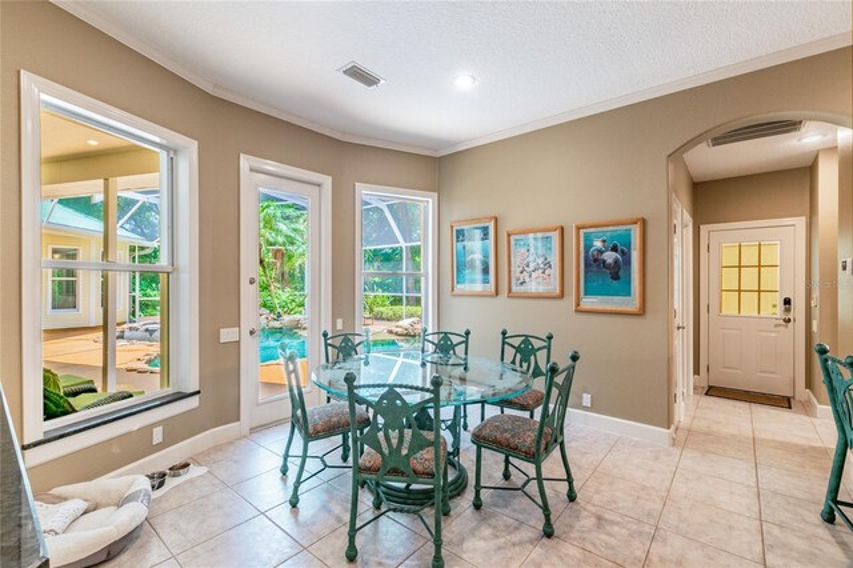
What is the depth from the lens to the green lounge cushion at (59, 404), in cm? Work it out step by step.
Edges: (43, 411), (76, 411)
True span across the view: about 19.4 cm
Span in the image = 76 - 43 = 33 px
Focal length: about 370 px
Depth = focal length * true span / span in the image = 370 * 19.4 / 33 = 217.5 cm
